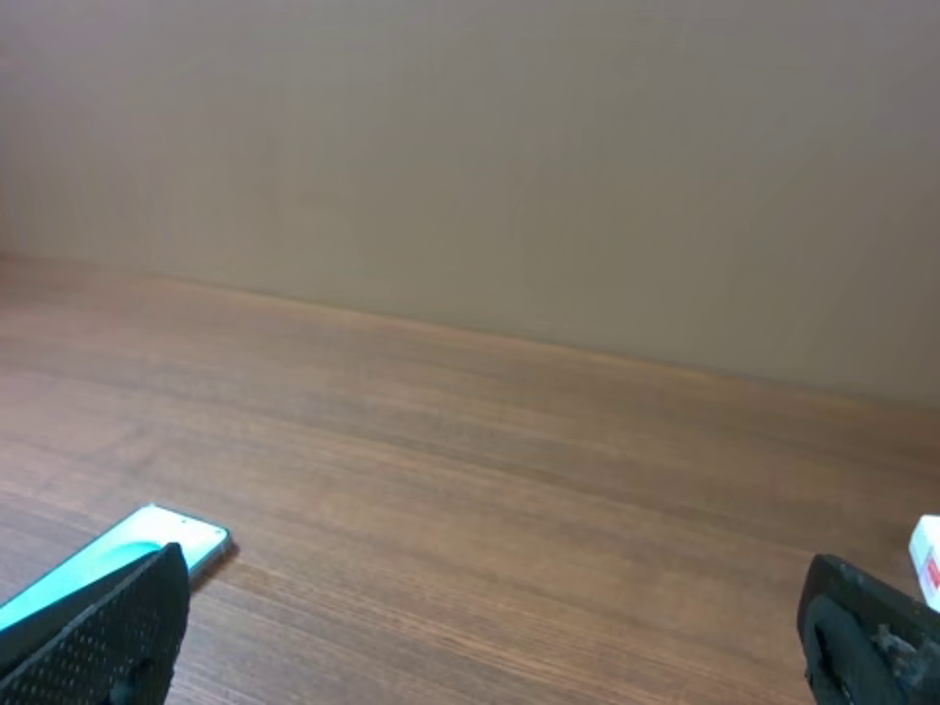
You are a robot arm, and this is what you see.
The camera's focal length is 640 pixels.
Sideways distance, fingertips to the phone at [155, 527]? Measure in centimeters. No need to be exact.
20 cm to the left, approximately.

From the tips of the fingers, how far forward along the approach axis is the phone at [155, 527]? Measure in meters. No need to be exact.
The phone at [155, 527] is 0.22 m ahead.

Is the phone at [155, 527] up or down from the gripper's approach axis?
Move down.

